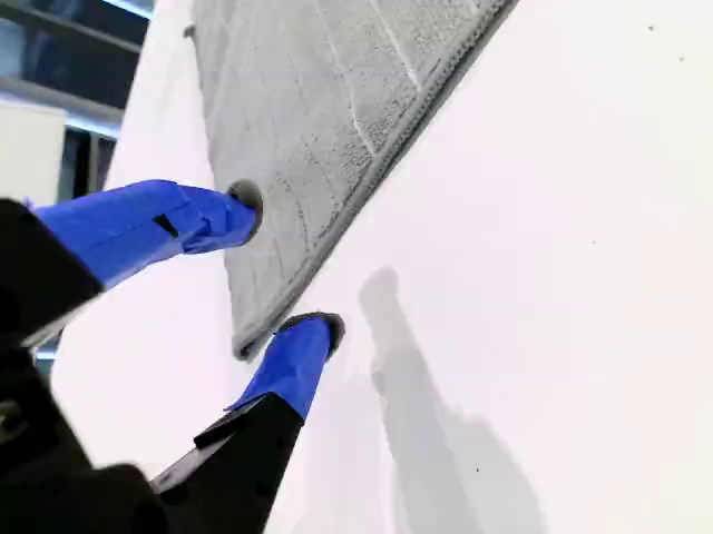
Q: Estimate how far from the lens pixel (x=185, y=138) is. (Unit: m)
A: 0.405
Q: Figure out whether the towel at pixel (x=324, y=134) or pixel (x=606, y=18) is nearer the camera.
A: pixel (x=606, y=18)
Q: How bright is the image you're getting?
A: Very bright, somewhat overexposed
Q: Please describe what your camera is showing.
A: Two gripper fingers wrapped in blue are near the corner of a grey cloth lying on a white surface.
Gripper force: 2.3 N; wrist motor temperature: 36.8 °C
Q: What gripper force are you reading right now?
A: My gripper force reads 2.3 N.
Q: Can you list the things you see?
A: Grey cloth, white surface, blue-wrapped gripper fingers
